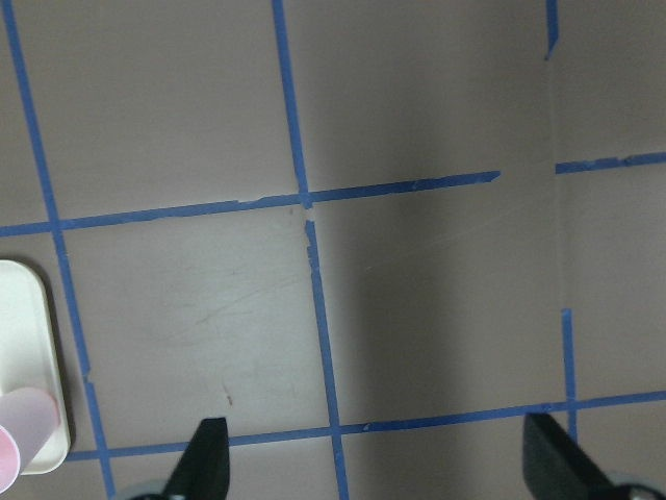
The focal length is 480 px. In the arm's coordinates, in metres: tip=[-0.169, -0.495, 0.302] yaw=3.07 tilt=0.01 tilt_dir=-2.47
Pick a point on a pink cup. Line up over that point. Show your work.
Pink cup: pixel (28, 410)
Spot straight below the gripper: (348, 277)
Gap right in the image ~ -0.298 m
Gap up in the image ~ -0.112 m
Image right, in the arm's axes = (cos(yaw), sin(yaw)) = (cos(3.07), sin(3.07)) = (-0.997, 0.072)
Image up, in the arm's axes = (-sin(yaw), cos(yaw)) = (-0.072, -0.997)
Move = gap right * image right + gap up * image up = -0.298 * (-0.997, 0.072) + (-0.112) * (-0.072, -0.997) = (0.305, 0.090) m
Goal = tip + move = (-0.169, -0.495) + (0.305, 0.090) = (0.136, -0.405) m
Length of the move = sqrt(0.305**2 + 0.090**2) = 0.318 m
Lined up before the move (within 0.02 m)? 0.318 >= 0.02, so no
